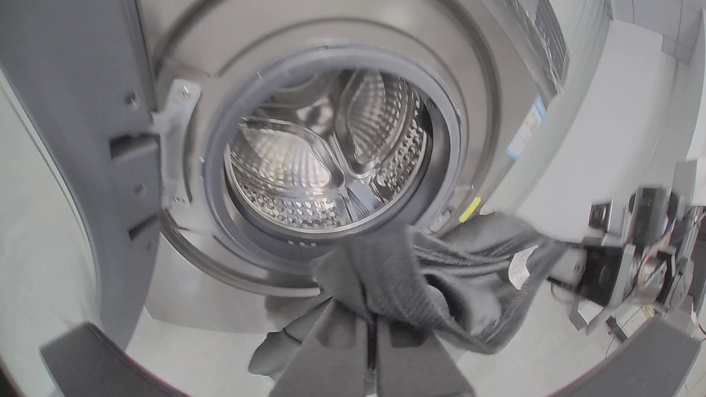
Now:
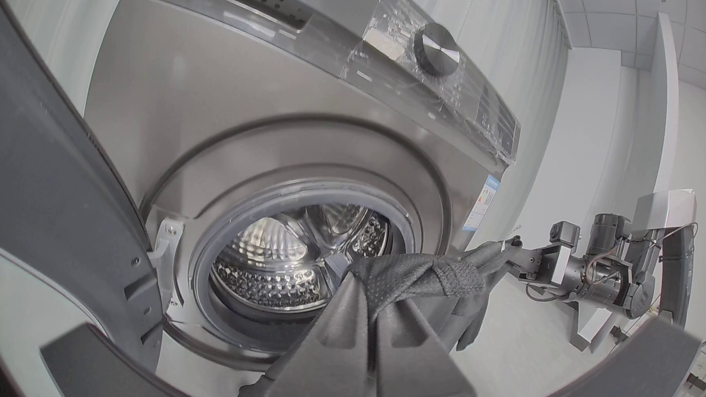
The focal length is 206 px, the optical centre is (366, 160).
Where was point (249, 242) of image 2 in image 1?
[271, 164]
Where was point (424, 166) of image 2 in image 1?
[480, 57]
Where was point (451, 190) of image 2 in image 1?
[503, 93]
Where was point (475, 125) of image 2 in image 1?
[534, 27]
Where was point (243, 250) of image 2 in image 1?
[265, 170]
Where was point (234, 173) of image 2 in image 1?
[268, 17]
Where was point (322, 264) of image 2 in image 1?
[345, 194]
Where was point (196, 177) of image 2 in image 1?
[222, 21]
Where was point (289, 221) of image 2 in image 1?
[316, 141]
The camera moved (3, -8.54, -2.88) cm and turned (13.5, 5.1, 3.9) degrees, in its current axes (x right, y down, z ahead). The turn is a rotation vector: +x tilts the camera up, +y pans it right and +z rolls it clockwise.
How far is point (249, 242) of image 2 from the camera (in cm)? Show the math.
In image 1: (271, 164)
Lens distortion: too large to triangulate
Depth ≈ 48.2 cm
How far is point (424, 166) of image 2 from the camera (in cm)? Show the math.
In image 1: (480, 57)
Lens distortion: too large to triangulate
Depth ≈ 27.4 cm
